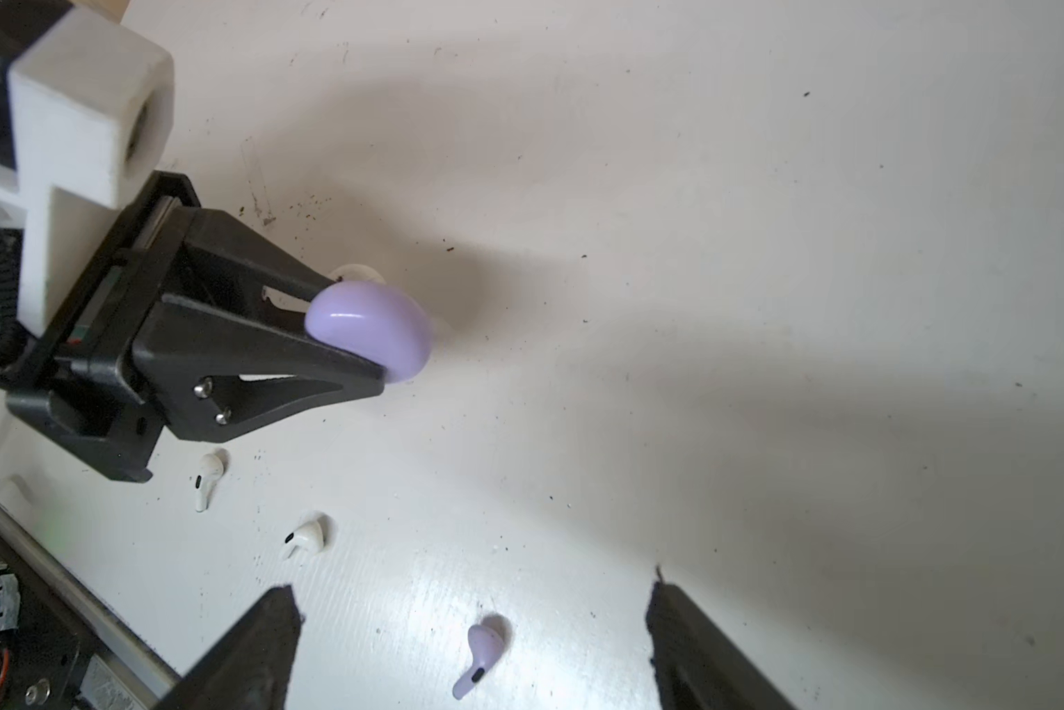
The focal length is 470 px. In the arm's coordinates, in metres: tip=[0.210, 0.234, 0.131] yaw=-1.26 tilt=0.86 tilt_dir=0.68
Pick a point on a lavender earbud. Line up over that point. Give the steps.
Lavender earbud: at (485, 641)
Where the gripper would land: (576, 558)
Offset right in the image ≈ -0.040 m
Offset up in the image ≈ -0.031 m
Image right, in the arm's axes = (cos(yaw), sin(yaw)) = (cos(-1.26), sin(-1.26)) = (0.306, -0.952)
Image up, in the arm's axes = (-sin(yaw), cos(yaw)) = (0.952, 0.306)
Move = offset right × image right + offset up × image up = -0.040 × (0.306, -0.952) + (-0.031) × (0.952, 0.306) = (-0.042, 0.029) m
Goal = tip + move = (0.210, 0.234) + (-0.042, 0.029) = (0.168, 0.263) m
Distance to move = √((-0.042)² + 0.029²) = 0.051 m
Already lined up (within 0.02 m)? 0.051 ≥ 0.02, so no
